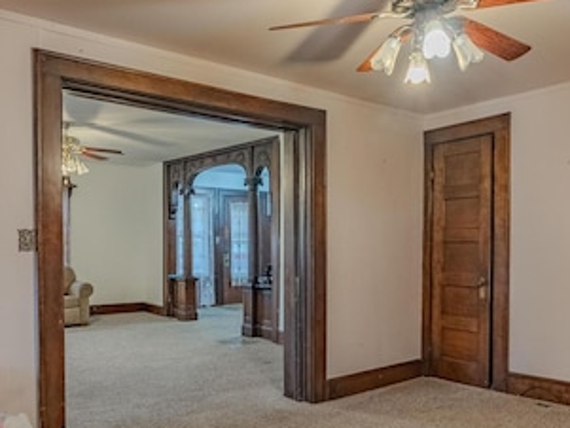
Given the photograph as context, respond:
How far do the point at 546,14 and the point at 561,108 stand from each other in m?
1.46

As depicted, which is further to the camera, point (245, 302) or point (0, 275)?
point (245, 302)

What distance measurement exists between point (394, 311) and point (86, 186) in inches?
246

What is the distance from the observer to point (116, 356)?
581cm

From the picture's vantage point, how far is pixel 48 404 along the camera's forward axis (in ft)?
9.61

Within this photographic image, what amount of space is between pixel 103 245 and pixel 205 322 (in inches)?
92.9

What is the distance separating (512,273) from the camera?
4468 millimetres

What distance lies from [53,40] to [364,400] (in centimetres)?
314

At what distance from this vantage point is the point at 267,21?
3107 mm

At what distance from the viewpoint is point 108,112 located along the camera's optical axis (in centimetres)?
581

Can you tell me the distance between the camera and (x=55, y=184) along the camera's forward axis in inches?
121

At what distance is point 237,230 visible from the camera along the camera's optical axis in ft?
36.1

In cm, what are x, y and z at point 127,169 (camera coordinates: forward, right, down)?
(972, -264, -71)

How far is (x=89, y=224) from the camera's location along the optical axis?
9.31m

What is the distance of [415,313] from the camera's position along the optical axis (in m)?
4.96

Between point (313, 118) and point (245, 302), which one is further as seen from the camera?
point (245, 302)

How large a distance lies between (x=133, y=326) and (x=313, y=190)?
469cm

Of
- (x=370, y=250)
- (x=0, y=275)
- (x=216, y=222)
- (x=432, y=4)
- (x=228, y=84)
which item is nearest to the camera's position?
(x=432, y=4)

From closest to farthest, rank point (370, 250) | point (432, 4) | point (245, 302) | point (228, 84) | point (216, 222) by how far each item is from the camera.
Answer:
point (432, 4) → point (228, 84) → point (370, 250) → point (245, 302) → point (216, 222)

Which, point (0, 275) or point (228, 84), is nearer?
point (0, 275)

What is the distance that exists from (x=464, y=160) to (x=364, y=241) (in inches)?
44.1

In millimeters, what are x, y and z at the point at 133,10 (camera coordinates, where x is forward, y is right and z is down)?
(2990, -760, -1007)

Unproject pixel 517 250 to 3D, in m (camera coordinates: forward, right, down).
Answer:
(4.45, 1.82, 0.30)
